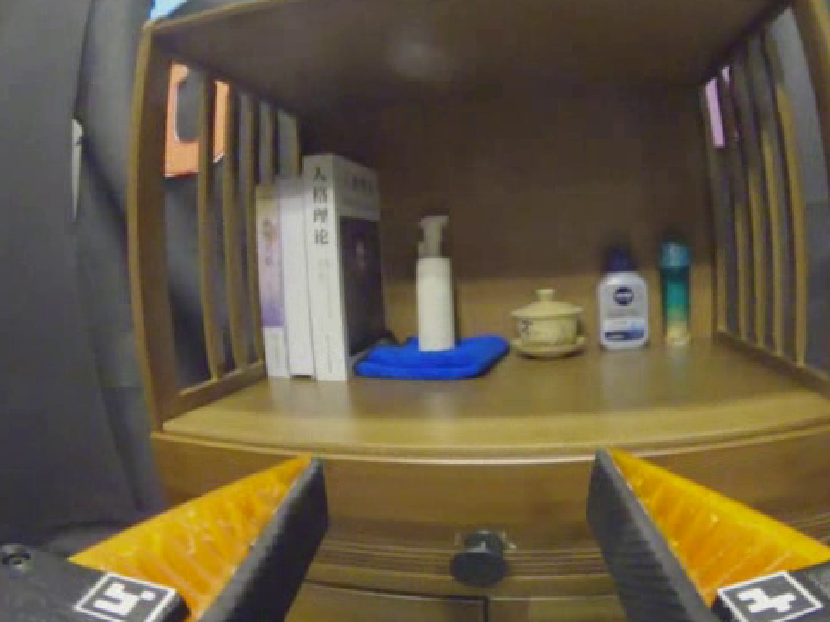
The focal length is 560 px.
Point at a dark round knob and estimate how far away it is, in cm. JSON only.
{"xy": [475, 567], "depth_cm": 28.8}
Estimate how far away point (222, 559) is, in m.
0.09
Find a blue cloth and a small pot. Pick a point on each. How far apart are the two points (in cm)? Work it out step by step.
Blue cloth: pixel (399, 361), depth ≈ 57.1 cm
Small pot: pixel (543, 318), depth ≈ 60.9 cm
Offset across the image ≈ 16.4 cm
Depth offset = 60.9 − 57.1 = 3.8 cm
Straight-line distance = √(offset across the image² + depth offset²) = √(16.4² + 3.8²) = 16.8 cm
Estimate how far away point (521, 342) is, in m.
0.63
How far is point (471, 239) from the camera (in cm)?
70.0
